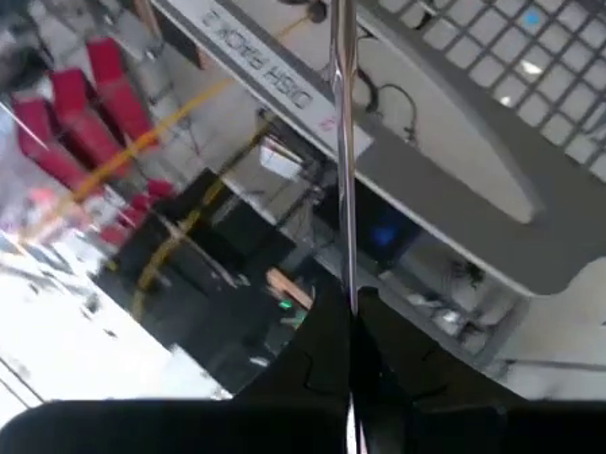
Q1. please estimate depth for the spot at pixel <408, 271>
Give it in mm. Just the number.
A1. 2597

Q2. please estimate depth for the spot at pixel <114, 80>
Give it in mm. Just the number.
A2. 3269

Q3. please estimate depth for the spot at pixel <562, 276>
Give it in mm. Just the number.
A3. 150

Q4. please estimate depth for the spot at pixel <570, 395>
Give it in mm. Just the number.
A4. 2908

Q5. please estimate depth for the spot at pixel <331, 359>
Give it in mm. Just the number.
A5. 67

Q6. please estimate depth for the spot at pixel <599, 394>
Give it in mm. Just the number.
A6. 2600

